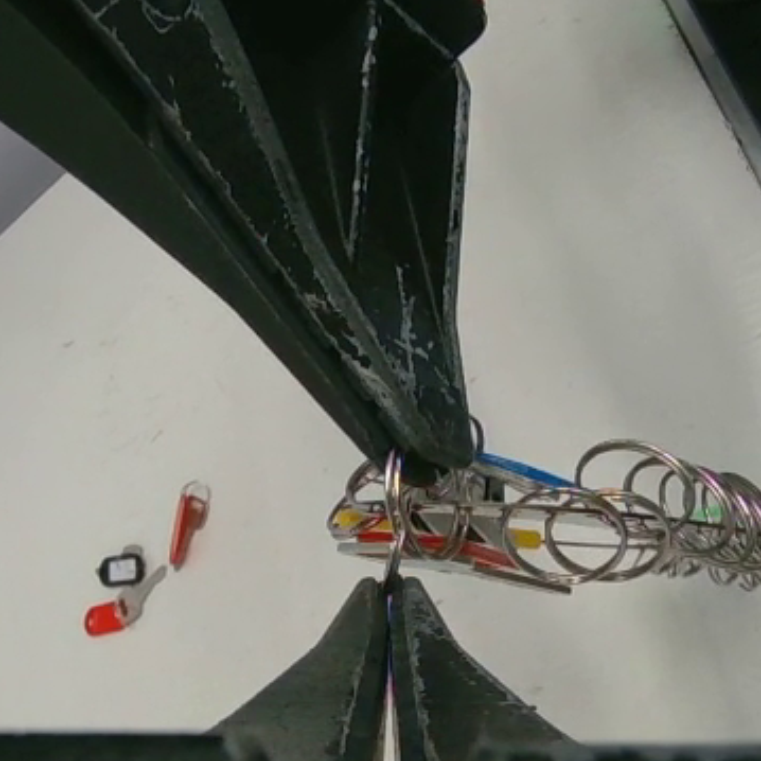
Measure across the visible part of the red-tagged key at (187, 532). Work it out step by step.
True size ≈ 5.8 cm
Endpoints: (181, 565), (198, 482)
Size in the image = √((198 − 181)² + (565 − 482)²) = 85 px
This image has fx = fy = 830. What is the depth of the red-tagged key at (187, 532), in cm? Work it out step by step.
Depth = focal length × true size / size in the image = 830 × 5.8 / 85 = 56.6 cm
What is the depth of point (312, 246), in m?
0.12
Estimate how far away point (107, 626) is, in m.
0.59
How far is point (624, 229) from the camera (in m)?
0.43
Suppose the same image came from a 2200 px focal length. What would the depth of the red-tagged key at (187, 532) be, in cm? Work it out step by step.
Depth = focal length × true size / size in the image = 2200 × 5.8 / 85 = 150.1 cm
